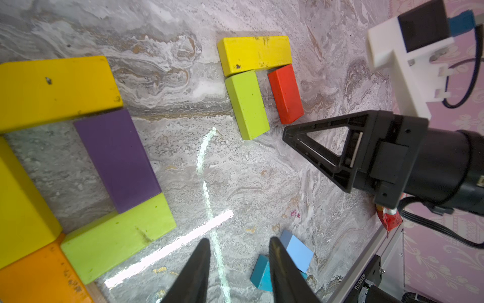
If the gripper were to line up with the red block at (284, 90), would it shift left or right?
right
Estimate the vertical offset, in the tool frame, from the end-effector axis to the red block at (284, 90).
up: 2.2 inches
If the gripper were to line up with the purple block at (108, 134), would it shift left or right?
left
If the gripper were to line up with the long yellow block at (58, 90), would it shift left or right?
left
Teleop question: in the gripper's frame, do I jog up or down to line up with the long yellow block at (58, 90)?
up
